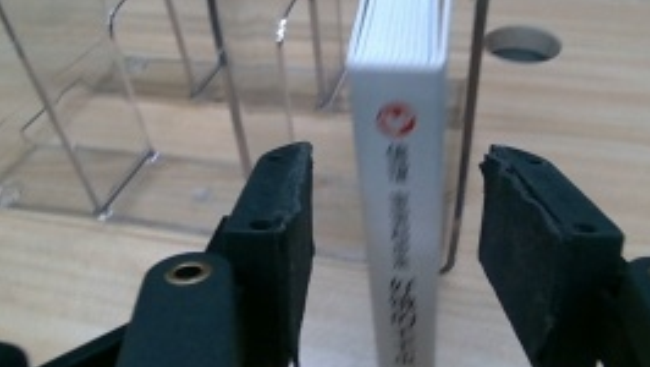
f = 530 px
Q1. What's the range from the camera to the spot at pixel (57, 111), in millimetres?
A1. 213mm

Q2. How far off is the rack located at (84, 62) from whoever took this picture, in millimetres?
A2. 225mm

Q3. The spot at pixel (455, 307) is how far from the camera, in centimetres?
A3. 20.2cm

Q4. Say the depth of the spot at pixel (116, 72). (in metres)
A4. 0.245m

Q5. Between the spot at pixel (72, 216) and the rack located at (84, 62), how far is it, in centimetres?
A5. 7.9cm

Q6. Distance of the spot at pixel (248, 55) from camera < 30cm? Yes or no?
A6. Yes

